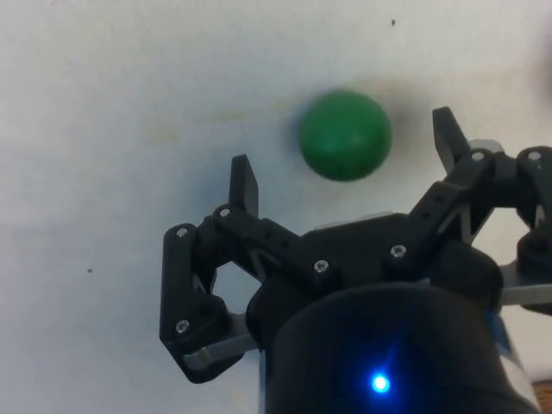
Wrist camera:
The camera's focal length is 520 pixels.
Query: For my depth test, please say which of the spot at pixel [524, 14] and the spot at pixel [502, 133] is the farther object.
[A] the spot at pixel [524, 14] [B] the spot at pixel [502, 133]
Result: B
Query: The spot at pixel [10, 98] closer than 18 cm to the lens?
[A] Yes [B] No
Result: B
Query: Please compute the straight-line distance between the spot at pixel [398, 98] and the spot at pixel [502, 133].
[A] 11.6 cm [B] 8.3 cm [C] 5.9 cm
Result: C
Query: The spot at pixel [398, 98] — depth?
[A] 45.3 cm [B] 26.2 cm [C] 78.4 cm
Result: B
